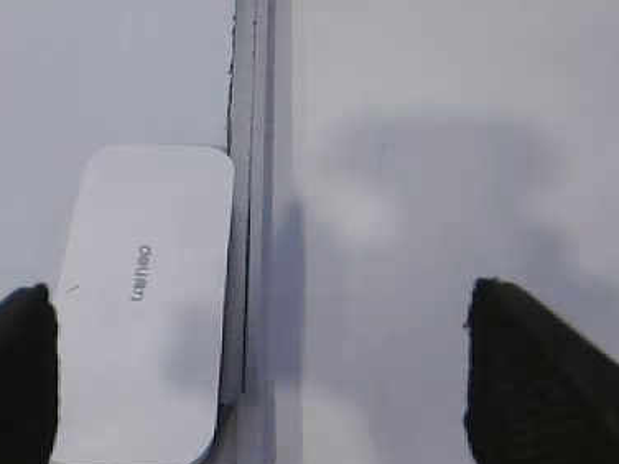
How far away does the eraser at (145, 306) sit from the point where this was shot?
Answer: 27.0 centimeters
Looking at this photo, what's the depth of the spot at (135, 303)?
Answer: 27.0 centimeters
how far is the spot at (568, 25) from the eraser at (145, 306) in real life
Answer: 27.5 centimeters
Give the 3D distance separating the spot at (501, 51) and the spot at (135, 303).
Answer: 23.7 centimeters
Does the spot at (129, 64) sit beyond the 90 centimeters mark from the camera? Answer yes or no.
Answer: no
